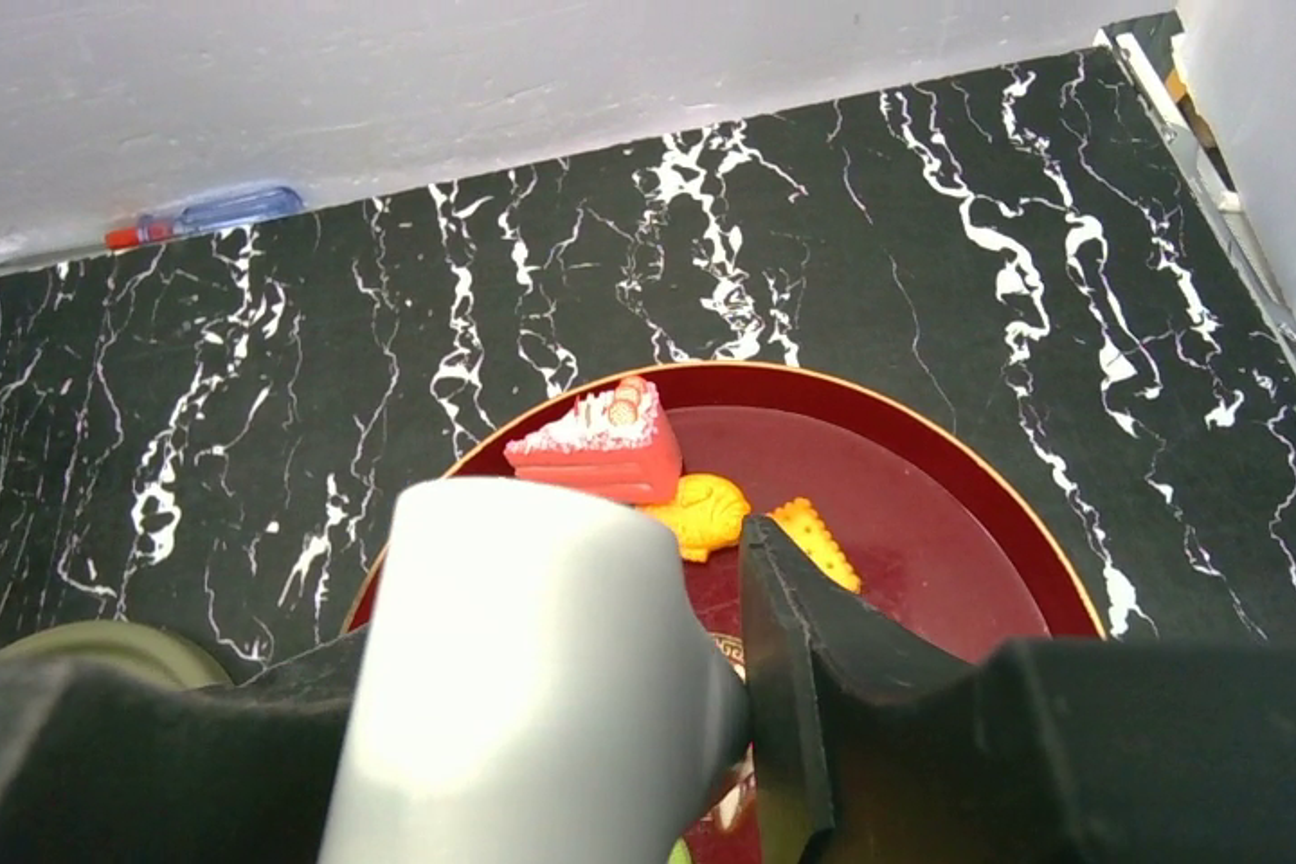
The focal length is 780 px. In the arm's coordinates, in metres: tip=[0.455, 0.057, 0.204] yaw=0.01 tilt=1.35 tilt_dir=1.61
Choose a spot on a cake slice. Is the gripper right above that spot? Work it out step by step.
Cake slice: pixel (603, 450)
Going straight down, the gripper lands at: (728, 692)
Gap right in the image: about -0.043 m
Gap up in the image: about 0.088 m
Image right, in the arm's axes = (cos(yaw), sin(yaw)) = (cos(0.01), sin(0.01)) = (1.000, 0.010)
Image up, in the arm's axes = (-sin(yaw), cos(yaw)) = (-0.010, 1.000)
Move = gap right * image right + gap up * image up = -0.043 * (1.000, 0.010) + 0.088 * (-0.010, 1.000) = (-0.044, 0.088) m
Goal = tip + move = (0.455, 0.057) + (-0.044, 0.088) = (0.411, 0.145) m
Distance to move = sqrt((-0.044)^2 + 0.088^2) = 0.098 m
Lined up (within 0.02 m)? 0.098 >= 0.02, so no
